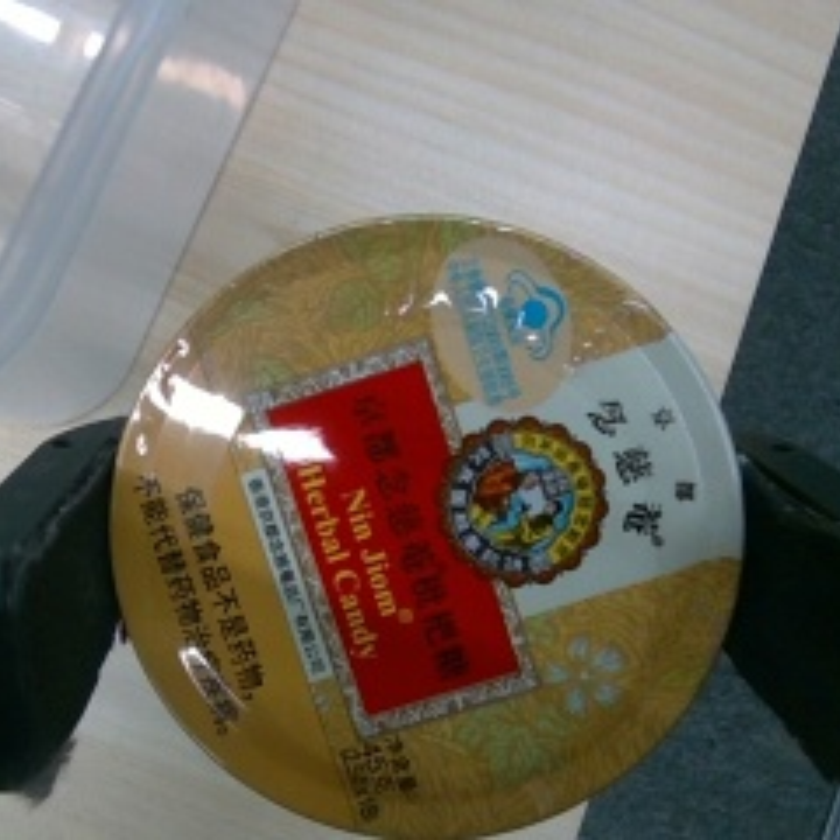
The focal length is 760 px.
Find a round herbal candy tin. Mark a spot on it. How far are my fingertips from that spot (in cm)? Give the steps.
Where the fingertips would meet: pixel (401, 463), depth ≈ 11.2 cm
Round herbal candy tin: pixel (428, 502), depth ≈ 7.8 cm
Forward = object depth − fingertip depth = 7.8 − 11.2 = -3.4 cm
Right of the fingertips ≈ 0.0 cm
Down from the fingertips ≈ 0.2 cm
Total distance = √(forward² + right² + down²) = √((-3.4)² + 0.0² + 0.2²) = 3.4 cm
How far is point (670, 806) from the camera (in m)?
0.884
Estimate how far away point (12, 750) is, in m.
0.067
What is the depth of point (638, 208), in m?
0.232
